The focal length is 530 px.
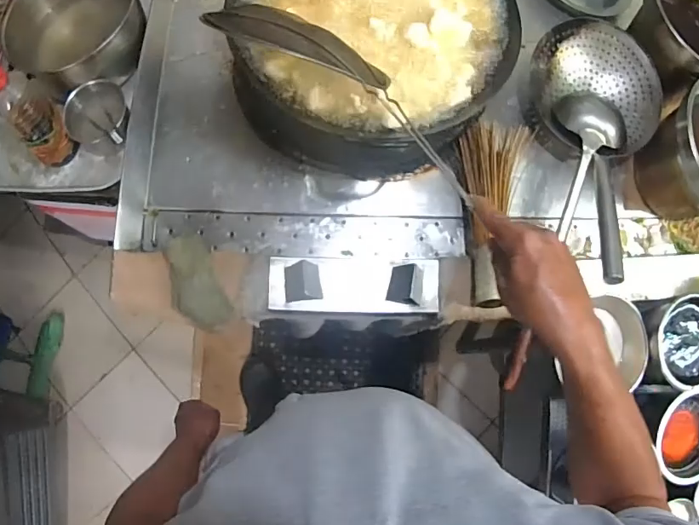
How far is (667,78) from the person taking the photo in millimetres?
751

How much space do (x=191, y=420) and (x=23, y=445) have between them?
68.7 cm

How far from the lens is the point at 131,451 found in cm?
134.1

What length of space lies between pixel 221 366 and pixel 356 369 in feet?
1.228

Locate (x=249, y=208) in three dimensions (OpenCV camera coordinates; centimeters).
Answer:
(-15.9, -8.4, 81.8)

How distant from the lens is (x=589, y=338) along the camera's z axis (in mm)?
403

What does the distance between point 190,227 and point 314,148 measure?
0.238m

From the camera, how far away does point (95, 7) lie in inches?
34.81

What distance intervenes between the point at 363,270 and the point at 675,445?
1.979ft

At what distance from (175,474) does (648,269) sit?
84.2cm

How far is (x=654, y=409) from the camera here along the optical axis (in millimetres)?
718

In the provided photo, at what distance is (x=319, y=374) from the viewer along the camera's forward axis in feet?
4.670

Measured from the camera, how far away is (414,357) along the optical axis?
4.748ft

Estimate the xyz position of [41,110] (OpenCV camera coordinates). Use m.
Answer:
(-0.481, -0.221, 0.688)

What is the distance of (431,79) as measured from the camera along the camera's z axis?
69.4 cm

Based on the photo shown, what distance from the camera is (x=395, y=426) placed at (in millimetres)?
424

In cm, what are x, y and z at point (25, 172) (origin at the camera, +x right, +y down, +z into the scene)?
(-58.2, -14.3, 80.1)
